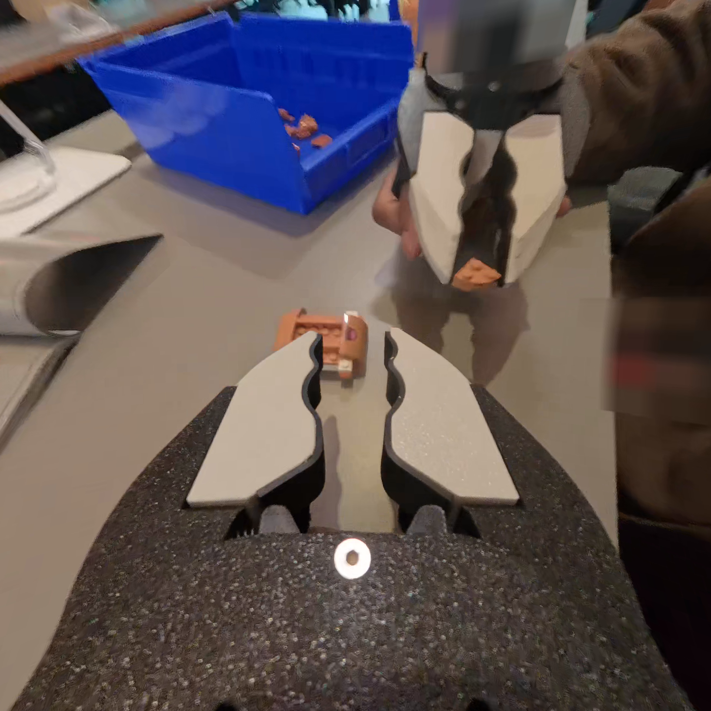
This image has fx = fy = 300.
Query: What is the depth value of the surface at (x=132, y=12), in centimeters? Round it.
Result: ~155 cm
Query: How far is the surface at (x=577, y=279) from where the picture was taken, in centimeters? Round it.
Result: ~24 cm
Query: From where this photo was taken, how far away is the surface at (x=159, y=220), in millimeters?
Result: ~321 mm
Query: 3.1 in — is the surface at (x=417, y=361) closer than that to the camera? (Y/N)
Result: N
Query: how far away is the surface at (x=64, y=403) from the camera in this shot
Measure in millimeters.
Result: ~204 mm
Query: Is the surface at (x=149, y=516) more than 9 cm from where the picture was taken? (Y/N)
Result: N
